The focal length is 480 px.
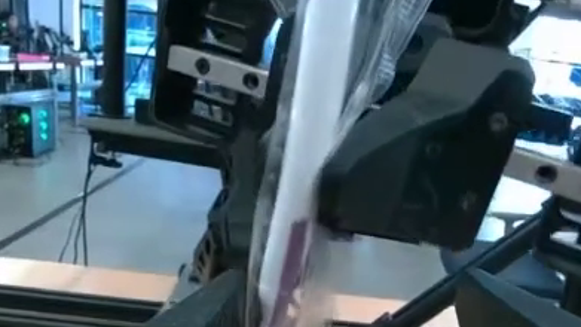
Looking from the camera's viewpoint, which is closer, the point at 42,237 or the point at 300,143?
the point at 300,143

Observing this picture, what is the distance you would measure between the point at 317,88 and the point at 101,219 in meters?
3.340

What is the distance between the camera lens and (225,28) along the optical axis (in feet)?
0.614

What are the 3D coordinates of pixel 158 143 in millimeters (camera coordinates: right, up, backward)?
(-260, 38, -962)

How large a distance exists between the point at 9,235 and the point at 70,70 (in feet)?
8.902

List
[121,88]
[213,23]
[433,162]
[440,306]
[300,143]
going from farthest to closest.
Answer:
[121,88], [440,306], [213,23], [433,162], [300,143]

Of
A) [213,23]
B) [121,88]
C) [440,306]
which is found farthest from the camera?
[121,88]

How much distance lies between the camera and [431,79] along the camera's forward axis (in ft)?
0.416

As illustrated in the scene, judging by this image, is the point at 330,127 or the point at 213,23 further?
the point at 213,23

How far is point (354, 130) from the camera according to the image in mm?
100

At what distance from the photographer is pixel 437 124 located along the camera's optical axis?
0.390ft

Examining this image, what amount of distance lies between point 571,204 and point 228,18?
13.7 centimetres

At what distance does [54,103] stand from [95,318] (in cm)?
472.1

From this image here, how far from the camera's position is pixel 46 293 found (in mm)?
549

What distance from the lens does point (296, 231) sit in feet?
0.306

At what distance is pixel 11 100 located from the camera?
4338 millimetres

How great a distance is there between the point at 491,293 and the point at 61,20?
5492mm

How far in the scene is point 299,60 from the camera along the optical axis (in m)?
0.087

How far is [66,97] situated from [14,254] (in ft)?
9.820

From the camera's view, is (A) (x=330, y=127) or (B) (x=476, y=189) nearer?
(A) (x=330, y=127)

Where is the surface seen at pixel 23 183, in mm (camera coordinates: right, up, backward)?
(-2049, -159, -3730)

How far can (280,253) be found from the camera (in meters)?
0.095

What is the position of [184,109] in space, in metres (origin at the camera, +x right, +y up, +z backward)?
(-0.041, 0.021, -0.194)
